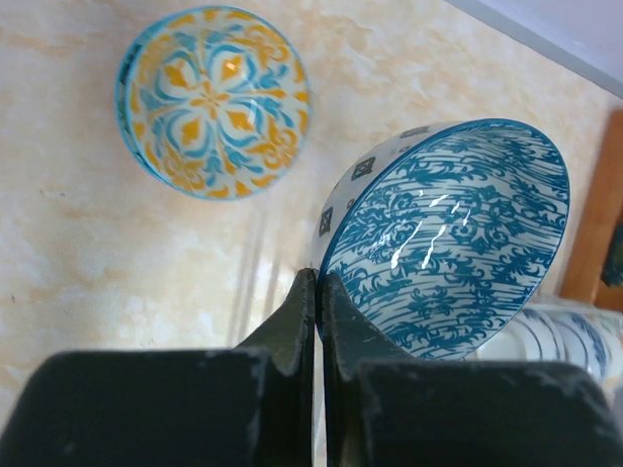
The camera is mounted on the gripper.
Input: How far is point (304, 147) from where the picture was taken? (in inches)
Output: About 16 inches
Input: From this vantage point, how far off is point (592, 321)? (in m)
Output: About 0.45 meters
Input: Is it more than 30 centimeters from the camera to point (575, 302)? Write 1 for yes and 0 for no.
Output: 1
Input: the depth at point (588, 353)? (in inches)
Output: About 16 inches
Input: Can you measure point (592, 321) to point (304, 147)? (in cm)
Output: About 38 centimeters
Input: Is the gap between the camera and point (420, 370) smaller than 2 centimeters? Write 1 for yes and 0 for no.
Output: 0
